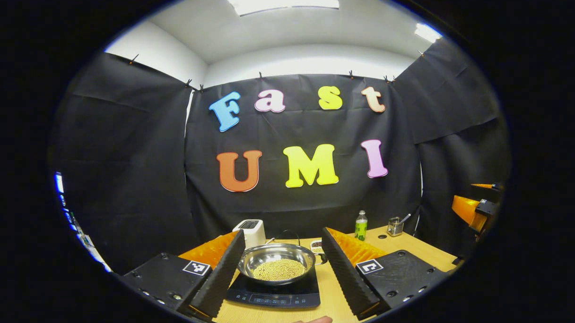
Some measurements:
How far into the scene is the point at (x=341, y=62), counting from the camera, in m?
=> Somewhere near 1.175 m.
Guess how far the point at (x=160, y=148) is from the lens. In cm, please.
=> I'd estimate 73.3 cm.
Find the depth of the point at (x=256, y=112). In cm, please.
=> About 101.1 cm.
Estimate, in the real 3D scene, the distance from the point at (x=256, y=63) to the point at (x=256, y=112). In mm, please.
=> Roughly 1169 mm.
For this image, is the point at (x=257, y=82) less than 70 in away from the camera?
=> Yep.
